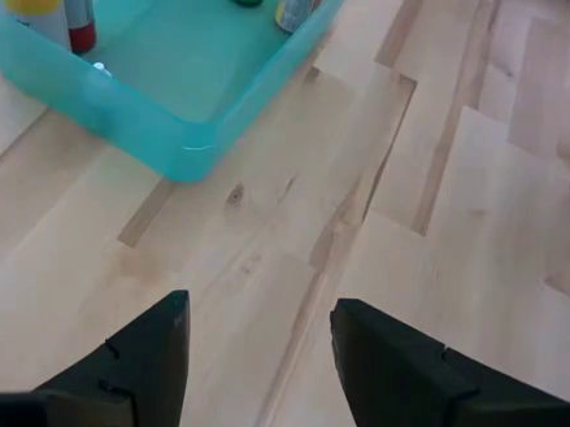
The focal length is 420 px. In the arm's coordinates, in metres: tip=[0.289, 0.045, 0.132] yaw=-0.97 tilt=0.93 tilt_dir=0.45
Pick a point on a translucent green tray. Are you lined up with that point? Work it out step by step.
Translucent green tray: pixel (201, 59)
Going straight down, the gripper lands at: (199, 406)
Offset right in the image ≈ -0.009 m
Offset up in the image ≈ 0.257 m
Image right, in the arm's axes = (cos(yaw), sin(yaw)) = (cos(-0.97), sin(-0.97)) = (0.565, -0.825)
Image up, in the arm's axes = (-sin(yaw), cos(yaw)) = (0.825, 0.565)
Move = offset right × image right + offset up × image up = -0.009 × (0.565, -0.825) + 0.257 × (0.825, 0.565) = (0.207, 0.153) m
Target = tip + move = (0.289, 0.045) + (0.207, 0.153) = (0.496, 0.198) m
Length of the move = √(0.207² + 0.153²) = 0.257 m
Lined up (within 0.02 m)? 0.257 ≥ 0.02, so no
